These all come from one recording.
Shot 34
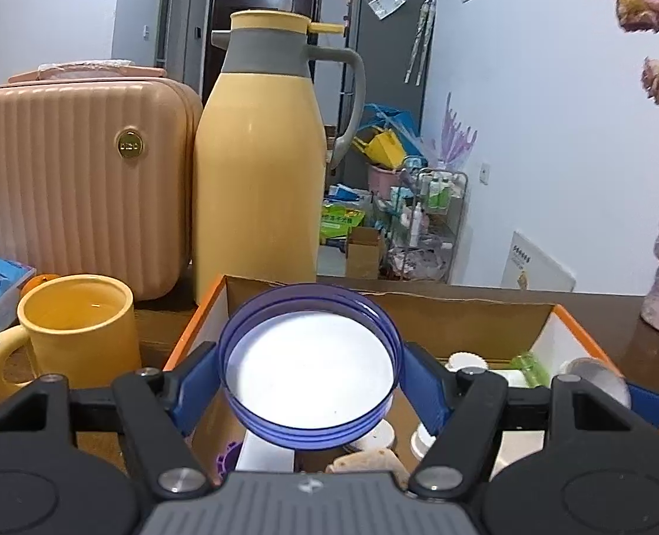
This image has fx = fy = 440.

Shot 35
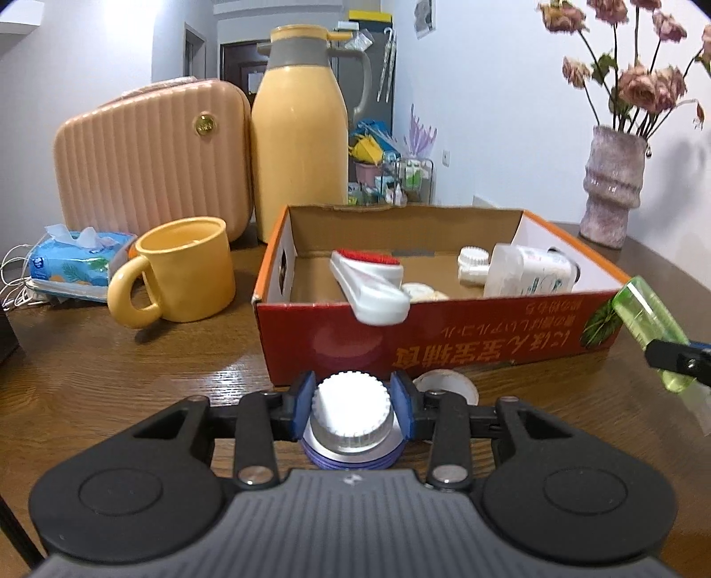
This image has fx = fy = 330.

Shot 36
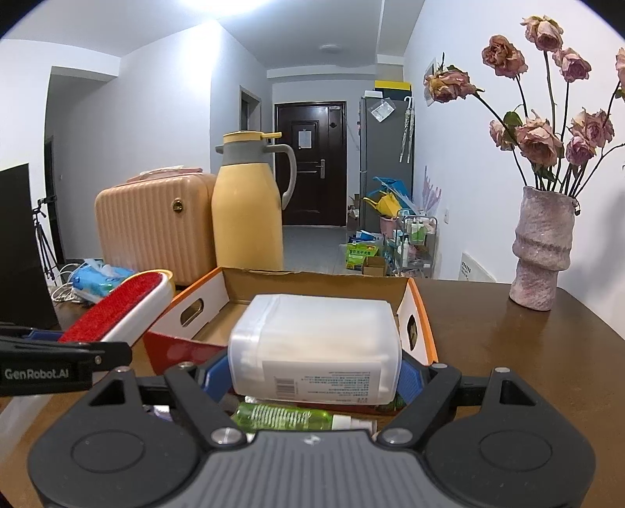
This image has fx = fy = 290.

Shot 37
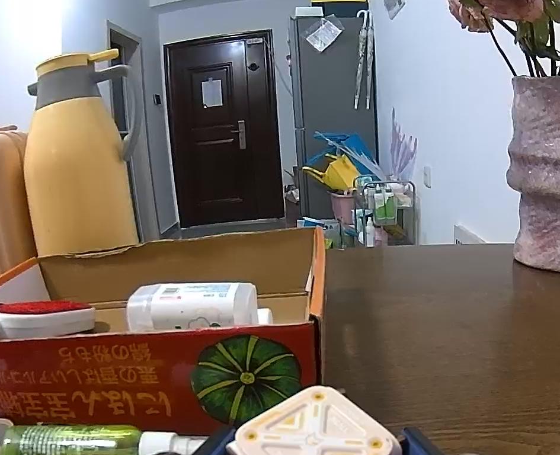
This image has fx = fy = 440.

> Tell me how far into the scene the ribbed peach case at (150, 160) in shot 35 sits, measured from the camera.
roughly 13.7 in
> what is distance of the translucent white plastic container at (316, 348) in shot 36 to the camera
roughly 4.7 in
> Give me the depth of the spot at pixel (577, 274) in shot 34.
roughly 43.7 in
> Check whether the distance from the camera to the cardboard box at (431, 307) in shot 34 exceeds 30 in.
no
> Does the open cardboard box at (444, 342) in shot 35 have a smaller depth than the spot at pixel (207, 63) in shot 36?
yes
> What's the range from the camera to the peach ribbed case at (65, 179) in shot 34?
roughly 14.8 in
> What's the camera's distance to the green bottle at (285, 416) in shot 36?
roughly 9.4 in
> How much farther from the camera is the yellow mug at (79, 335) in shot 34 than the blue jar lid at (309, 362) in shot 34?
roughly 4.3 in
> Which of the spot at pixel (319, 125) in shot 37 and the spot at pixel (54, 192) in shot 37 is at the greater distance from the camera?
the spot at pixel (319, 125) in shot 37
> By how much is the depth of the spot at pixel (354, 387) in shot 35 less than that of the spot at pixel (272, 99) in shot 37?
173.5 in
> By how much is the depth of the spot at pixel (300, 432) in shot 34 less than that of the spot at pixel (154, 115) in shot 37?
167.9 in
